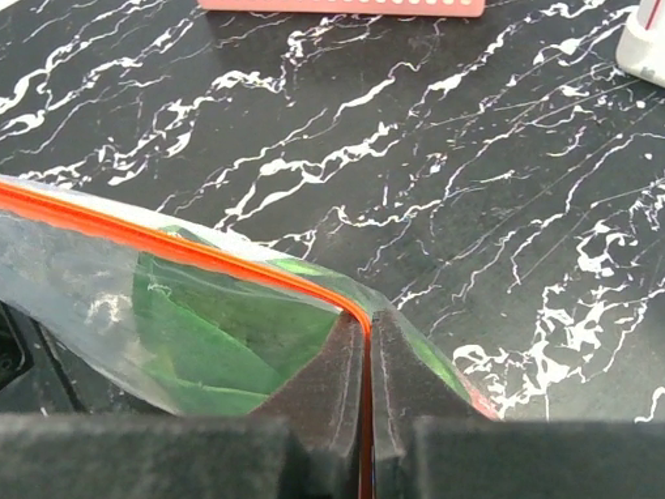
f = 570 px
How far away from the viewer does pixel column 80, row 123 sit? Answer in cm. 52.2 centimeters from the camera.
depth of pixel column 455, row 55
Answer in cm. 48.2 centimeters or so.
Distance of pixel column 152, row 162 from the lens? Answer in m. I'd say 0.490 meters.
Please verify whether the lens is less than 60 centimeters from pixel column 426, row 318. yes
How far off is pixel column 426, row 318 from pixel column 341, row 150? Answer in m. Roughly 0.156 meters.
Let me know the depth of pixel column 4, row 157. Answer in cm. I'd say 52.1 centimeters.
